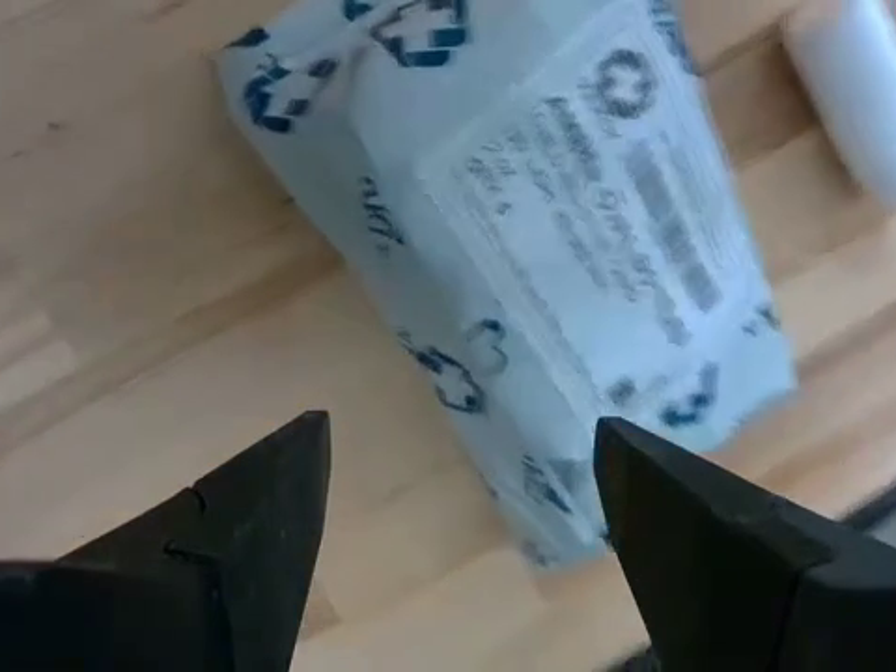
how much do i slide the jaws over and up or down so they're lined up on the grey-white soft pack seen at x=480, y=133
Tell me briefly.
About 4 millimetres right and 53 millimetres up.
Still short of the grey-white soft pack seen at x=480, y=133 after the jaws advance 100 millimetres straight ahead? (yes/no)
no
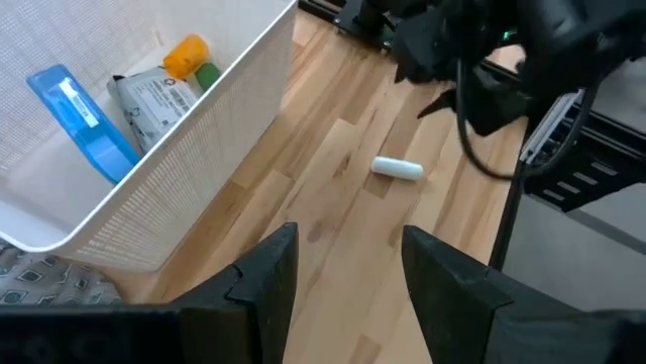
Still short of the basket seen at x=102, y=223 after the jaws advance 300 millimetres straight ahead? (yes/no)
no
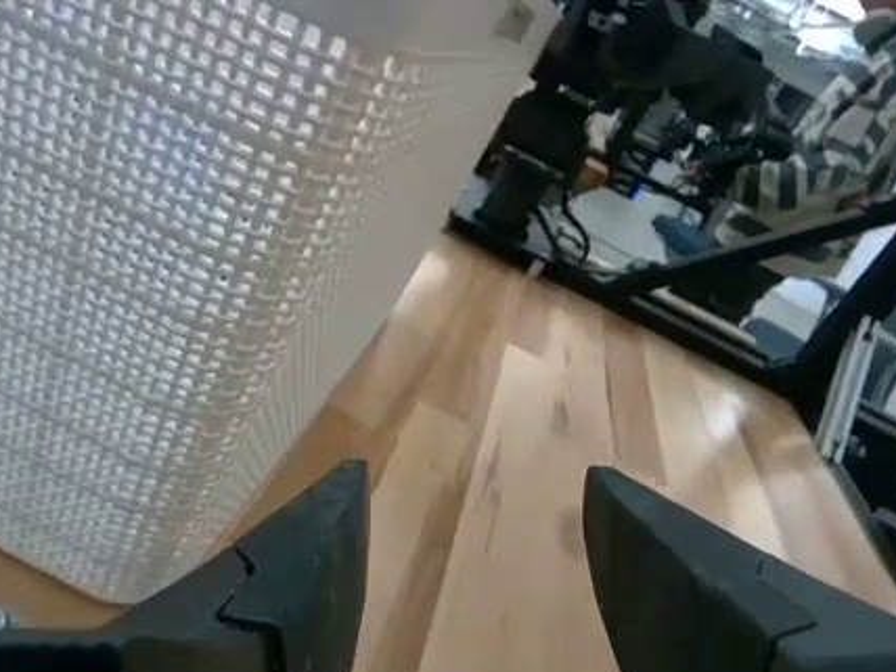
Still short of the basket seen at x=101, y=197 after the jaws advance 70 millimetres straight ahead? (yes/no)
no
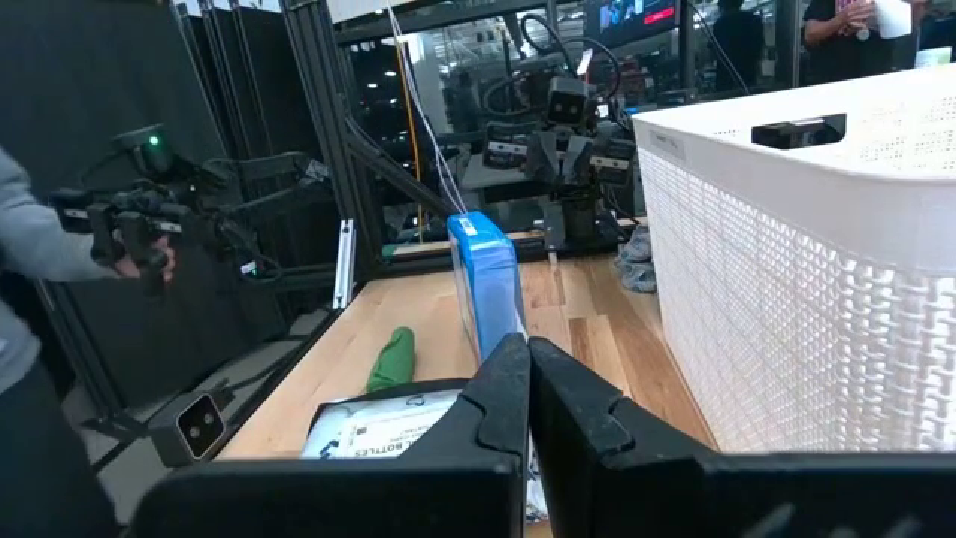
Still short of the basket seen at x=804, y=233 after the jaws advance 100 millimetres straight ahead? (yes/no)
no
